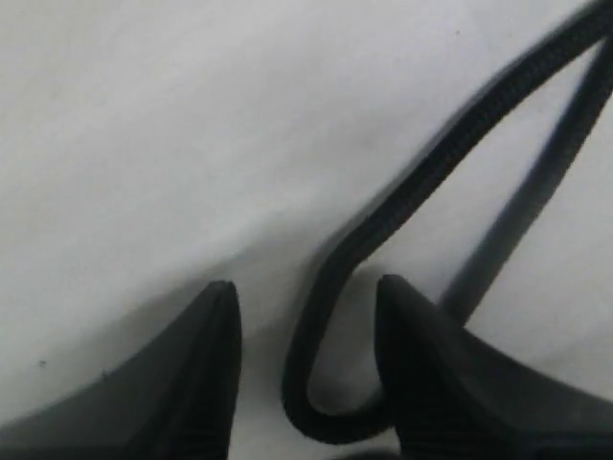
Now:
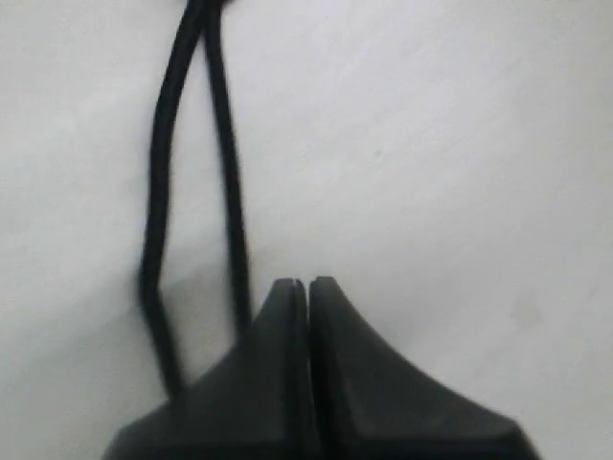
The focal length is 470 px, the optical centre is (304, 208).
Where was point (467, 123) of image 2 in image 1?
out of view
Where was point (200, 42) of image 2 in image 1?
out of view
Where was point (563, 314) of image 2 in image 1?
out of view
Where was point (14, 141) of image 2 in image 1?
[364, 22]
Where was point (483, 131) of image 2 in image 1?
out of view
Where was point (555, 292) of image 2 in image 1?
out of view
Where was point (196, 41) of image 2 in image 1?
out of view
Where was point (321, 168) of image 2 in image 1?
out of view
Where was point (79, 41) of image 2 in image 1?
out of view
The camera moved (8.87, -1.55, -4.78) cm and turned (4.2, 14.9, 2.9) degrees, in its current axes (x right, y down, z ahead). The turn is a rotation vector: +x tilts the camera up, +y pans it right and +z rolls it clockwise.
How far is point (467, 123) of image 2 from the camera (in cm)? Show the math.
Match in image 1: out of view, so can't triangulate
Depth by eye ≈ 21.1 cm
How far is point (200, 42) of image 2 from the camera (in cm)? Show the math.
Match in image 1: out of view, so can't triangulate
Depth by eye ≈ 18.7 cm
